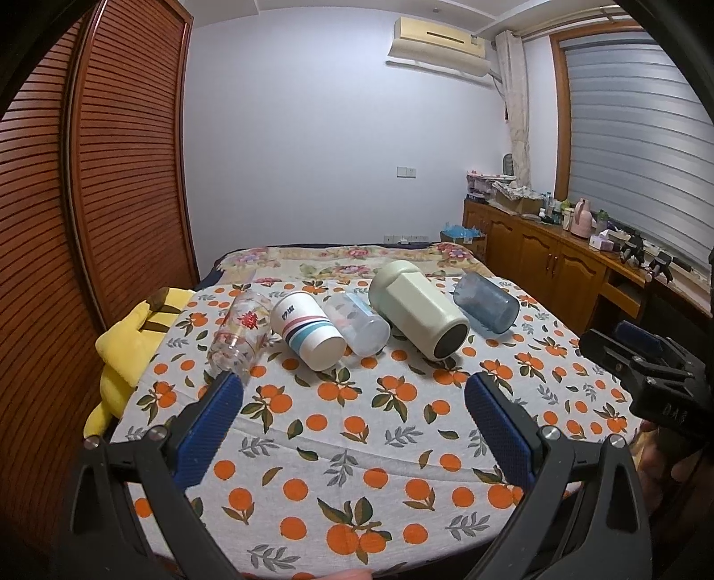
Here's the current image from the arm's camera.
1. Of point <287, 135> and point <266, 384>, which lies nearer to the camera?
point <266, 384>
2. Checking: how far is point <445, 103> from my camera right now? I need it in feet.
6.1 feet
3. What's the camera's distance to point <204, 162>? I need it in feet.
6.0 feet
4. What's the depth of point <227, 181> in this frame? I need it in feet.
6.4 feet
5. Say the depth of point <199, 89>. I need it in feet.
4.9 feet
